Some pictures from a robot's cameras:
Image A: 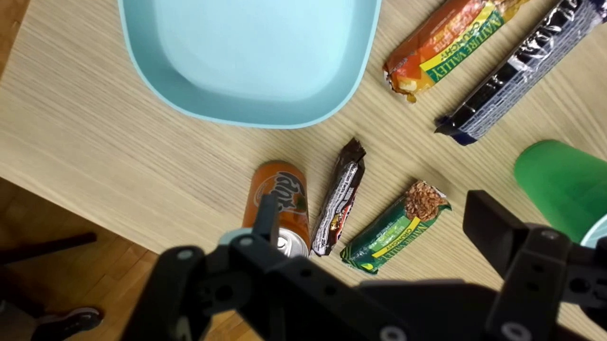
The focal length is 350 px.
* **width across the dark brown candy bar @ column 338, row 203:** 2.9 cm
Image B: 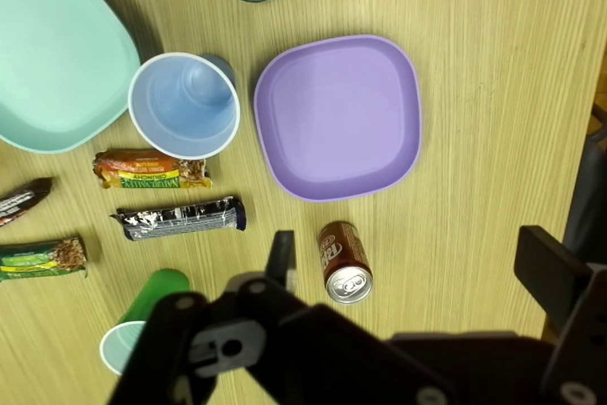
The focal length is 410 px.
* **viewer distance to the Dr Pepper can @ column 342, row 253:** 49.1 cm
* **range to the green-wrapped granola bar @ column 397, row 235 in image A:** 36.2 cm
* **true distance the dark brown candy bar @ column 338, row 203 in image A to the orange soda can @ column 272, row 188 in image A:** 7.3 cm
